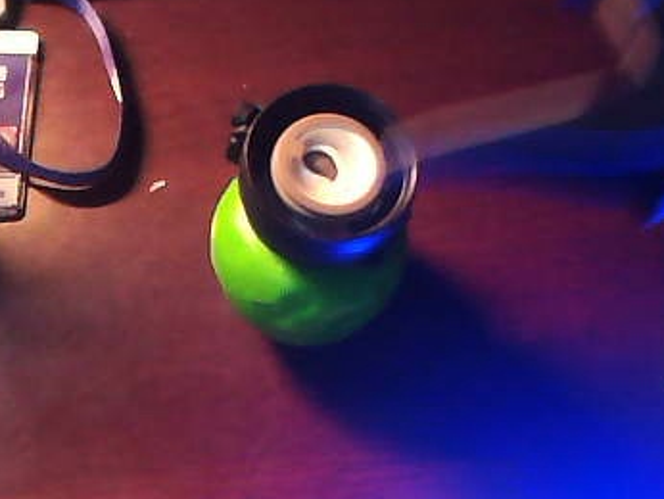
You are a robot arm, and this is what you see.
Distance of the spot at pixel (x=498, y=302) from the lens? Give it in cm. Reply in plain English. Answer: The depth of the spot at pixel (x=498, y=302) is 40.4 cm.
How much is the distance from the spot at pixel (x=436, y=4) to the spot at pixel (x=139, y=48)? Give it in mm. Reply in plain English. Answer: The actual distance between the spot at pixel (x=436, y=4) and the spot at pixel (x=139, y=48) is close to 165 mm.
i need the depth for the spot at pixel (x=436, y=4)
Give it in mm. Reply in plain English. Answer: The camera is separated from the spot at pixel (x=436, y=4) by 477 mm.
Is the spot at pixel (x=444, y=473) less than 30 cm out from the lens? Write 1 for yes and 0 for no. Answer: 0
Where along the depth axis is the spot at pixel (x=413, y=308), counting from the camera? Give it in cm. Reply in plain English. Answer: The depth of the spot at pixel (x=413, y=308) is 40.1 cm.
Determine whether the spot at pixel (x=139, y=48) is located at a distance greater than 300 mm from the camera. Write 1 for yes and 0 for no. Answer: 1
